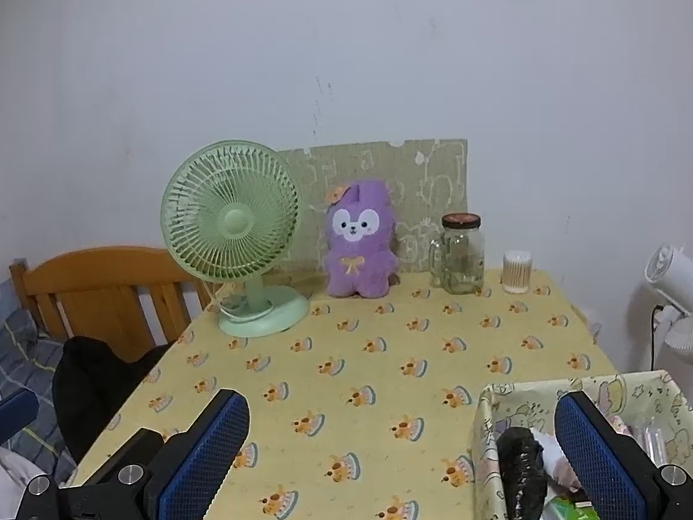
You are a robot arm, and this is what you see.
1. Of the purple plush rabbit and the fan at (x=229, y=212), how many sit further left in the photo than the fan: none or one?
none
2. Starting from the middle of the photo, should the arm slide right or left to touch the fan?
left
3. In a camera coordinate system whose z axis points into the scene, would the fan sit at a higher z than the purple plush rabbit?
no
